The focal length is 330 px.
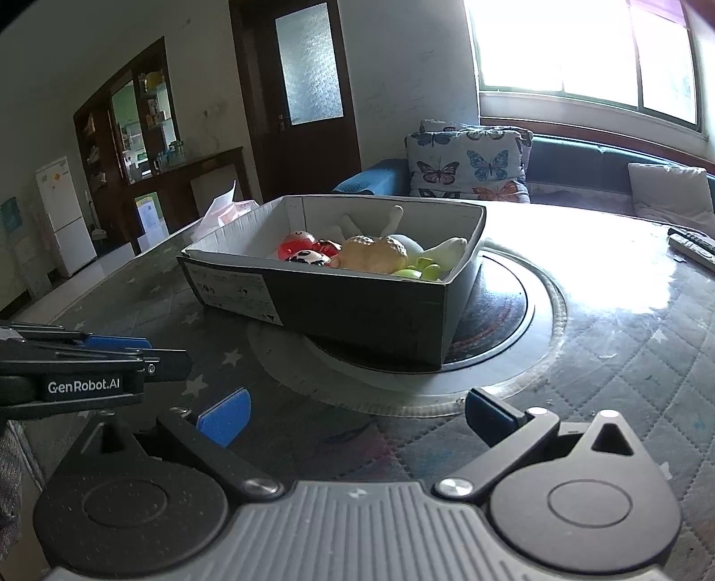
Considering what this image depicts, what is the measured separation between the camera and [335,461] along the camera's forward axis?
18.3cm

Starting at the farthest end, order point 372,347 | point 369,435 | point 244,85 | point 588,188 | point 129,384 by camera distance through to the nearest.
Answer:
point 244,85 > point 588,188 > point 372,347 > point 369,435 > point 129,384

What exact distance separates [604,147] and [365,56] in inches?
59.48

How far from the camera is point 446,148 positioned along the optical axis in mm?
1464

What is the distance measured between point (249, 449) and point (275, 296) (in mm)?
127

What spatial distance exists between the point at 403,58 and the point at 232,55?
129.9 cm

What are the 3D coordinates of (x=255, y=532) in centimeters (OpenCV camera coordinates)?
(-1.7, 3.6, 4.3)

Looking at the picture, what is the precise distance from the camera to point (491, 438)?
0.10 metres

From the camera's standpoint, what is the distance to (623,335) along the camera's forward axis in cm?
22.4

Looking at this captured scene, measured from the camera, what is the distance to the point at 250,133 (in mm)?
2133

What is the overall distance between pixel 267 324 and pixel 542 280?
0.955ft

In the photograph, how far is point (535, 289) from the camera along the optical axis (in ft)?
1.02

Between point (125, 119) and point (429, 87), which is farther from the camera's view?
point (125, 119)

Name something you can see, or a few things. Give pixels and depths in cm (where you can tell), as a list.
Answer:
- black-and-white ball (308, 256)
- dark cardboard box (358, 309): 24.0 cm
- beige textured toy (372, 255): 28.4 cm

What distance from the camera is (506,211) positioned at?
1.691 ft

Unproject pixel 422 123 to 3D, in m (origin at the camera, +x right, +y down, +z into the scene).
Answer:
(0.354, -1.024, 1.601)

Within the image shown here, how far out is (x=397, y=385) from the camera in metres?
0.23

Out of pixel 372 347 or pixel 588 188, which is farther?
pixel 588 188
